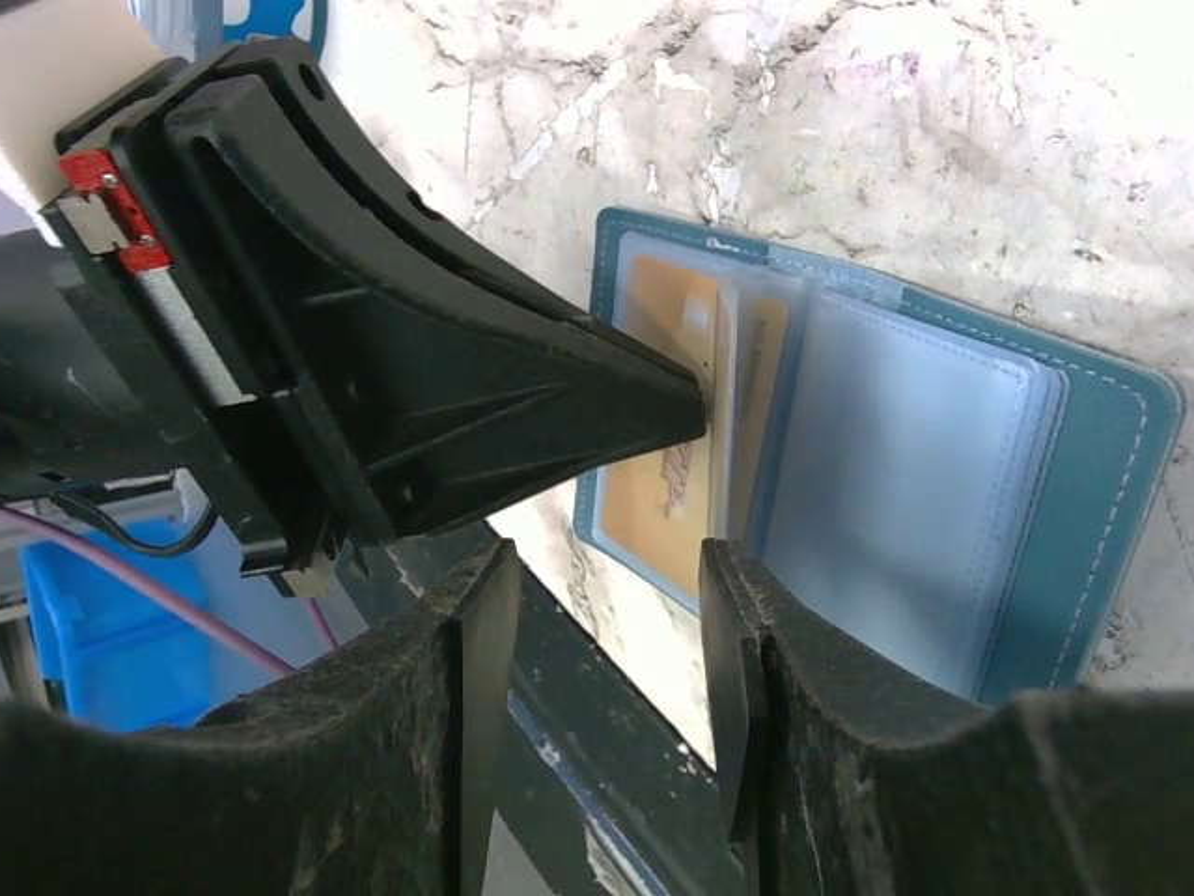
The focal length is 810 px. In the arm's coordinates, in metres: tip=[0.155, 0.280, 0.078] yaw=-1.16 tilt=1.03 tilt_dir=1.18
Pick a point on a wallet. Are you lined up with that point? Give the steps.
Wallet: at (930, 456)
Where the gripper would land, going straight down: (804, 496)
Gap right in the picture ≈ 0.031 m
Gap up in the picture ≈ 0.015 m
Picture right, in the arm's axes = (cos(yaw), sin(yaw)) = (cos(-1.16), sin(-1.16)) = (0.399, -0.917)
Picture up, in the arm's axes = (-sin(yaw), cos(yaw)) = (0.917, 0.399)
Move = gap right × picture right + gap up × picture up = 0.031 × (0.399, -0.917) + 0.015 × (0.917, 0.399) = (0.026, -0.022) m
Goal = tip + move = (0.155, 0.280) + (0.026, -0.022) = (0.181, 0.258) m
Distance to move = √(0.026² + (-0.022)²) = 0.034 m
Lined up (within 0.02 m)? 0.034 ≥ 0.02, so no
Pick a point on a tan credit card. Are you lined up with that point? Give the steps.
Tan credit card: at (655, 521)
Where the gripper would land, going straight down: (804, 496)
Gap right in the picture ≈ -0.050 m
Gap up in the picture ≈ -0.017 m
Picture right, in the arm's axes = (cos(yaw), sin(yaw)) = (cos(-1.16), sin(-1.16)) = (0.399, -0.917)
Picture up, in the arm's axes = (-sin(yaw), cos(yaw)) = (0.917, 0.399)
Move = gap right × picture right + gap up × picture up = -0.050 × (0.399, -0.917) + (-0.017) × (0.917, 0.399) = (-0.036, 0.039) m
Goal = tip + move = (0.155, 0.280) + (-0.036, 0.039) = (0.119, 0.319) m
Distance to move = √((-0.036)² + 0.039²) = 0.053 m
Lined up (within 0.02 m)? 0.053 ≥ 0.02, so no
